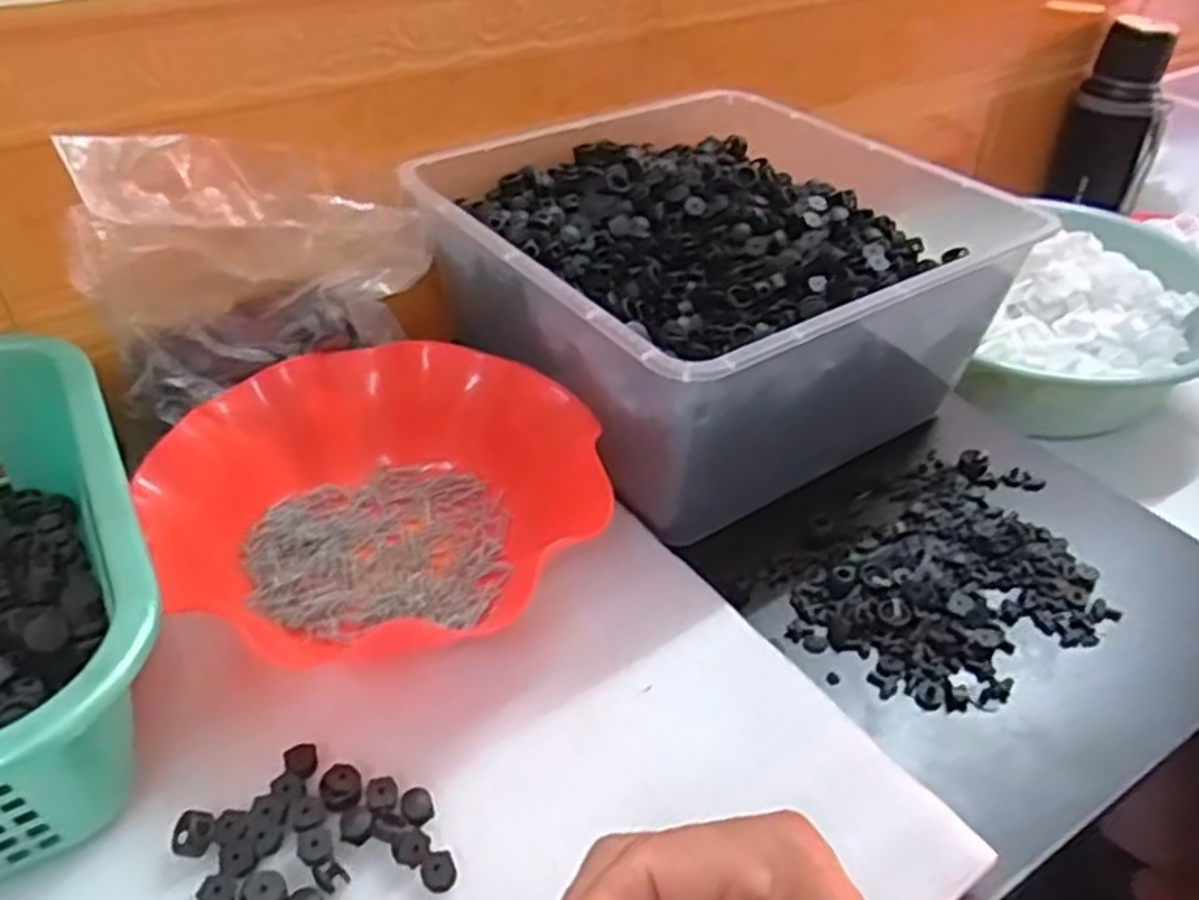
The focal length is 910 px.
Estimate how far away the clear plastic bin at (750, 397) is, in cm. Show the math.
Opposite edges: (432, 227), (1059, 227)
Physical size ~ 41.0 cm
Size in pixels = 1059 - 432 = 627 px
Distance from the camera = focal length * physical size / size in pixels = 910 * 41.0 / 627 = 59.5 cm
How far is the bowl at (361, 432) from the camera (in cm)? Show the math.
Opposite edges: (146, 542), (600, 456)
Physical size ~ 24.3 cm
Size in pixels = sqrt((600 - 146)**2 + (542 - 456)**2) = 462 px
Distance from the camera = focal length * physical size / size in pixels = 910 * 24.3 / 462 = 47.9 cm
